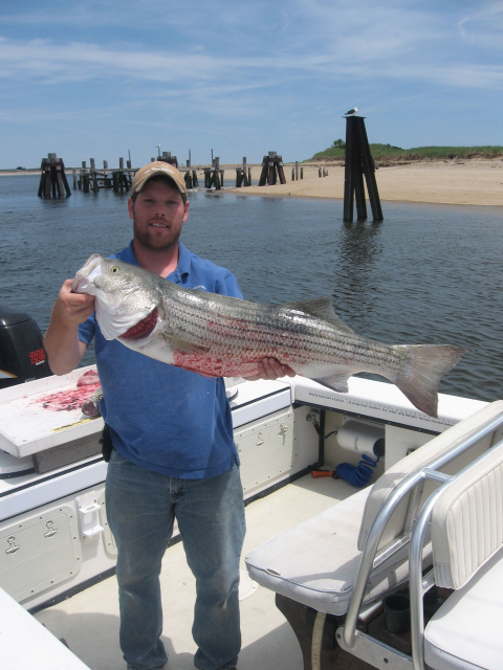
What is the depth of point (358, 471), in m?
5.086
